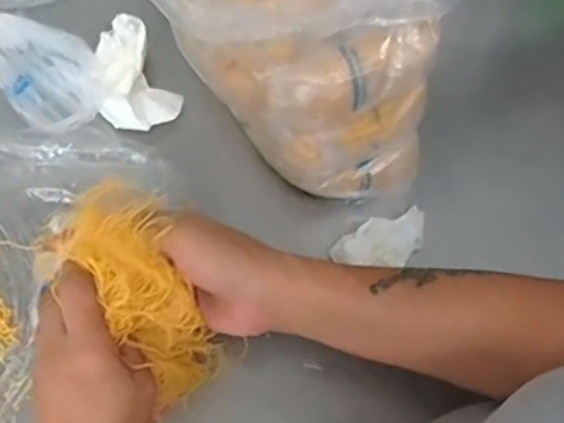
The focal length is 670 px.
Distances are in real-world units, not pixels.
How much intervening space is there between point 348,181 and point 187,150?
14.1 cm

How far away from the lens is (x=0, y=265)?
1.665 feet

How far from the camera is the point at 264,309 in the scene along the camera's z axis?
40.5 centimetres

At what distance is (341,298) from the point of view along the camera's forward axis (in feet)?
1.293

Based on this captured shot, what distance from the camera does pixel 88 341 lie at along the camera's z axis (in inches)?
14.64

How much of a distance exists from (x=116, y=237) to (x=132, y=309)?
0.043 meters

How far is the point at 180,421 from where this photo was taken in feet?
1.516

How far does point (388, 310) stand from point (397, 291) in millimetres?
13

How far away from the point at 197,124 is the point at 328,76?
177 millimetres

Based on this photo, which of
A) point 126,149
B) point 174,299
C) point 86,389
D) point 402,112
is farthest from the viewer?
point 126,149

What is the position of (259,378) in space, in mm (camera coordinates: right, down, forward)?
(-16, 119, 471)

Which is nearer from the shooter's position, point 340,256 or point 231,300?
point 231,300

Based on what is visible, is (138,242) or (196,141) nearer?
(138,242)

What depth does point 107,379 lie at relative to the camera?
0.364 metres

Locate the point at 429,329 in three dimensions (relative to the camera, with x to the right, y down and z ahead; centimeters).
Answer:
(8.5, 6.8, 37.7)

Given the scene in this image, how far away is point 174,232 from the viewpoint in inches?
15.82

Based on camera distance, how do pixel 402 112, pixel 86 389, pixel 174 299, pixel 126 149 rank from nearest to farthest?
pixel 86 389 < pixel 174 299 < pixel 402 112 < pixel 126 149

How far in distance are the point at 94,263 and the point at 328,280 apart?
13.7cm

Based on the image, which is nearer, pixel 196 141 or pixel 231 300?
pixel 231 300

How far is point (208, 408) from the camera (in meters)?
0.466

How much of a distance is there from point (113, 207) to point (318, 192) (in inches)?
6.25

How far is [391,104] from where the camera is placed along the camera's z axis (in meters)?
0.449

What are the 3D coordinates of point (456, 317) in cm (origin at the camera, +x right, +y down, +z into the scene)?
(9.8, 6.0, 37.2)
